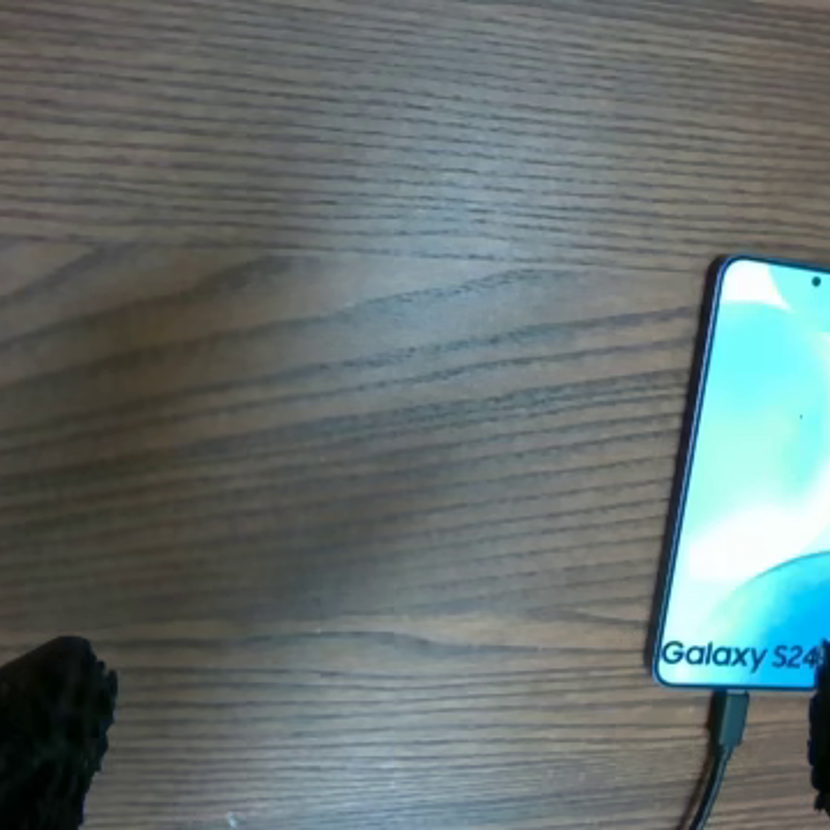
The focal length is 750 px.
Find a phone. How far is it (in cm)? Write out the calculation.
Location: (798, 337)
Edges: (740, 685), (811, 269)
Size in pixels = √((811 − 740)² + (685 − 269)²) = 422 px
Physical size ≈ 15.5 cm
Depth = focal length × physical size ÷ size in pixels = 750 × 15.5 ÷ 422 = 27.5 cm
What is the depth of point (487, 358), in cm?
25.3
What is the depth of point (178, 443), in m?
0.237
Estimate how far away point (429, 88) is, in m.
0.237
